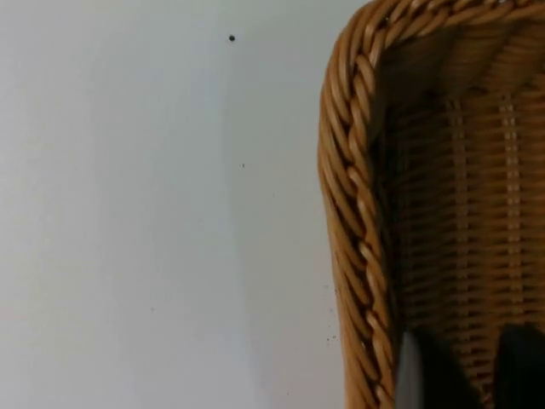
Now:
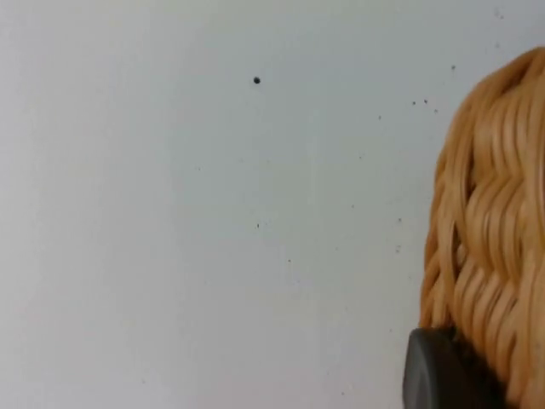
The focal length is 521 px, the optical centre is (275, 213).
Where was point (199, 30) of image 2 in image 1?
out of view
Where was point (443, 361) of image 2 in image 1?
on the gripper
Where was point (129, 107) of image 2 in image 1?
[112, 60]
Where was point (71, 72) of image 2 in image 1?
[58, 32]
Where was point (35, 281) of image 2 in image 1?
[45, 223]
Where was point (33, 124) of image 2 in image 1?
[29, 83]
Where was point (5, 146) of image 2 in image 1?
[6, 104]
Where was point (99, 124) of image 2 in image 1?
[87, 78]
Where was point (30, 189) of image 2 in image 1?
[32, 141]
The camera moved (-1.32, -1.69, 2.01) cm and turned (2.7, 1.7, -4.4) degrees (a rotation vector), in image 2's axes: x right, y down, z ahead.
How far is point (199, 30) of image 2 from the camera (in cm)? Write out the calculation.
In image 1: out of view, so can't triangulate
Depth by eye ≈ 18.0 cm
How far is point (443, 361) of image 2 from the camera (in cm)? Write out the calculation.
In image 1: it moves with the camera, so can't triangulate
Depth by eye ≈ 9.5 cm
